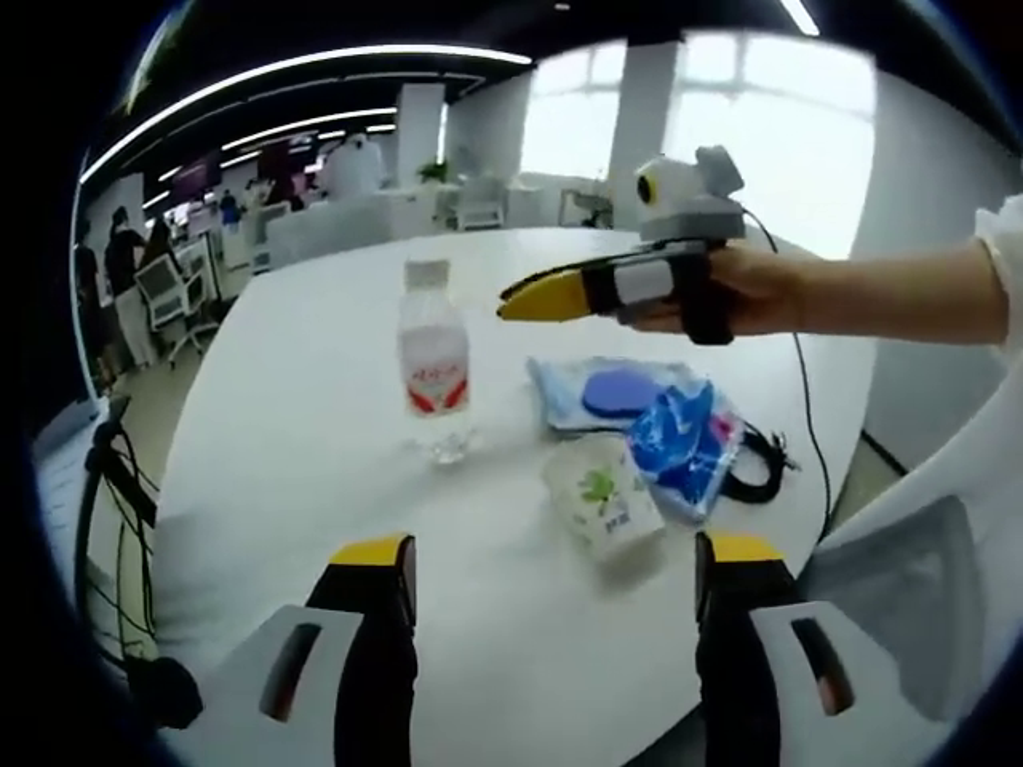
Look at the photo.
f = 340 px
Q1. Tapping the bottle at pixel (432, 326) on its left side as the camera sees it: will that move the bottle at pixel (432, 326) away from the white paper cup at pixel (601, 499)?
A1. no

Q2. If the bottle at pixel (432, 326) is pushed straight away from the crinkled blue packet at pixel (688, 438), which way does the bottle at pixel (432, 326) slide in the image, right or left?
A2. left

